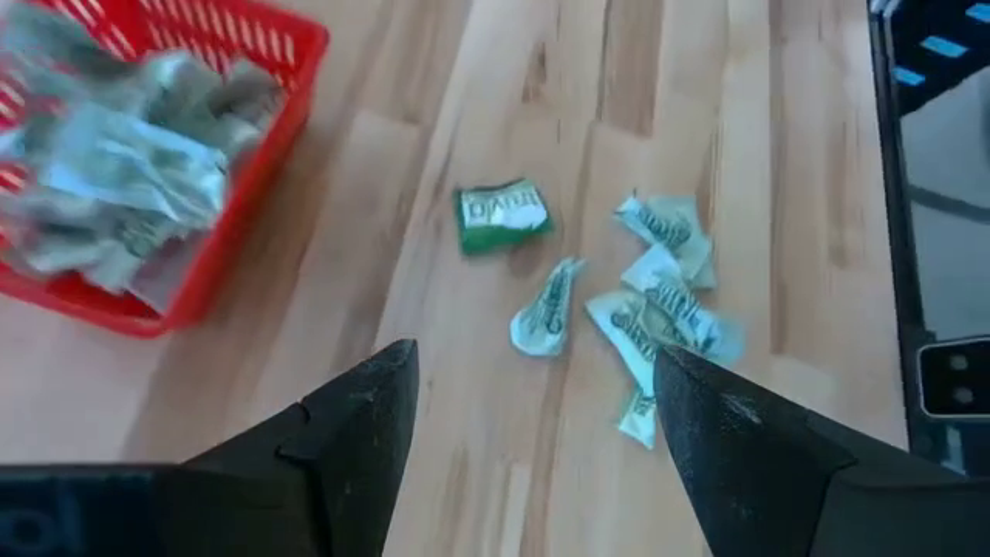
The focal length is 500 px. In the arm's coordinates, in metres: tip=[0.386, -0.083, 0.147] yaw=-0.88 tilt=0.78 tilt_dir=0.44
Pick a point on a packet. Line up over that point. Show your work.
Packet: at (537, 327)
Where the gripper would land: (452, 438)
Offset right in the picture ≈ 0.042 m
Offset up in the picture ≈ 0.055 m
Picture right, in the arm's axes = (cos(yaw), sin(yaw)) = (cos(-0.88), sin(-0.88)) = (0.637, -0.771)
Picture up, in the arm's axes = (-sin(yaw), cos(yaw)) = (0.771, 0.637)
Move = offset right * picture right + offset up * picture up = 0.042 * (0.637, -0.771) + 0.055 * (0.771, 0.637) = (0.069, 0.003) m
Goal = tip + move = (0.386, -0.083) + (0.069, 0.003) = (0.455, -0.080) m
Distance to move = sqrt(0.069^2 + 0.003^2) = 0.069 m
Lined up before moving (within 0.02 m)? 0.069 >= 0.02, so no
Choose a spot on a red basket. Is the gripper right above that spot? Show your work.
Red basket: at (225, 30)
Where the gripper would land: (452, 438)
Offset right in the picture ≈ -0.121 m
Offset up in the picture ≈ 0.180 m
Picture right, in the arm's axes = (cos(yaw), sin(yaw)) = (cos(-0.88), sin(-0.88)) = (0.637, -0.771)
Picture up, in the arm's axes = (-sin(yaw), cos(yaw)) = (0.771, 0.637)
Move = offset right * picture right + offset up * picture up = -0.121 * (0.637, -0.771) + 0.180 * (0.771, 0.637) = (0.062, 0.208) m
Goal = tip + move = (0.386, -0.083) + (0.062, 0.208) = (0.448, 0.125) m
Distance to move = sqrt(0.062^2 + 0.208^2) = 0.217 m
Lined up (within 0.02 m)? 0.217 >= 0.02, so no
